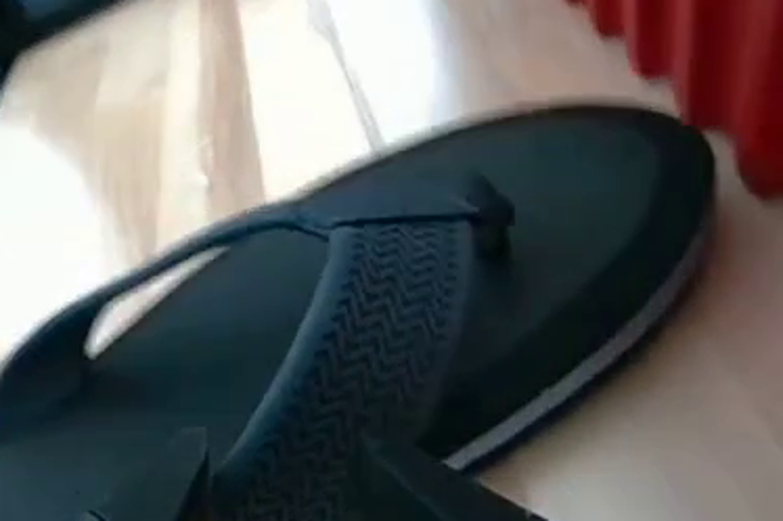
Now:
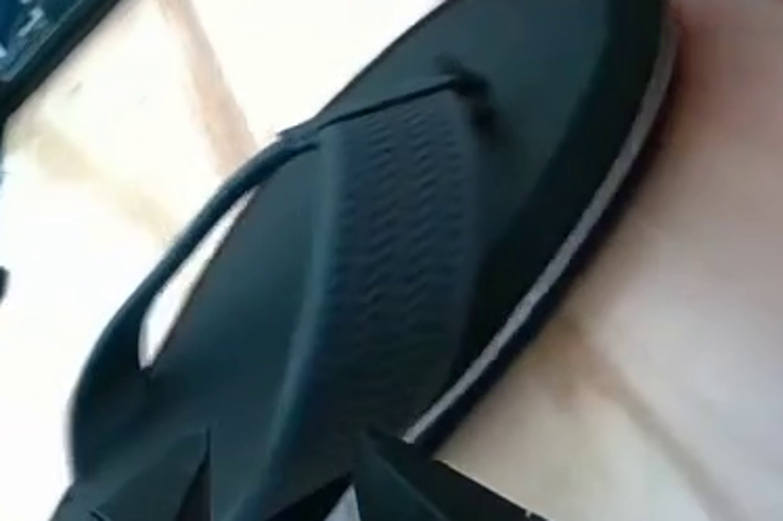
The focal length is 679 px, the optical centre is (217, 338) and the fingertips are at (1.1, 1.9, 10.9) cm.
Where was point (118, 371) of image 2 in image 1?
[56, 357]
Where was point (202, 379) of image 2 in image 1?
[143, 389]
